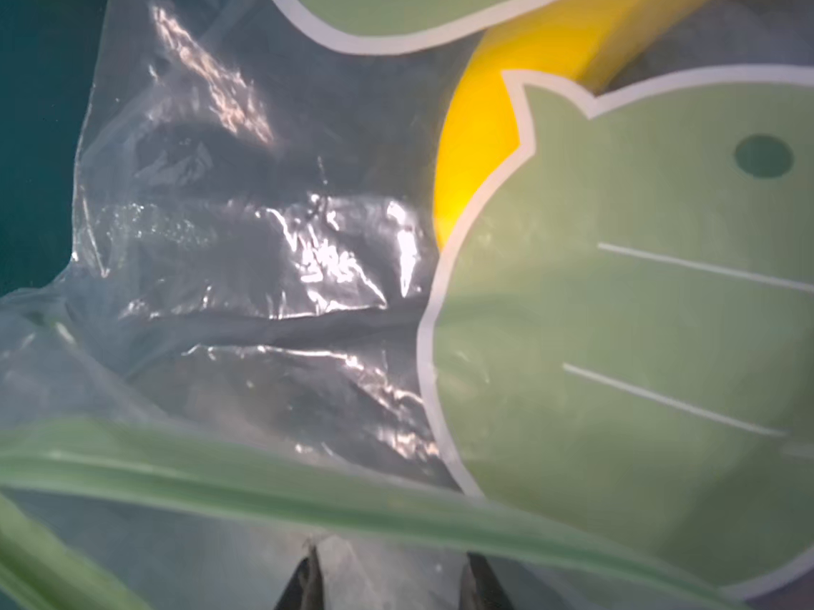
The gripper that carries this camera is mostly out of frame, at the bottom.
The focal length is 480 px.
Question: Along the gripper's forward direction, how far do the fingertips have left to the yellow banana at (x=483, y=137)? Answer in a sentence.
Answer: Depth-wise, along the approach, the yellow banana at (x=483, y=137) lies in front of the fingers by 6.4 centimeters.

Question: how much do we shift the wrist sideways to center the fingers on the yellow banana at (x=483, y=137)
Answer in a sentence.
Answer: The lateral move that lines the hand up with the yellow banana at (x=483, y=137) is 2.5 centimeters right.

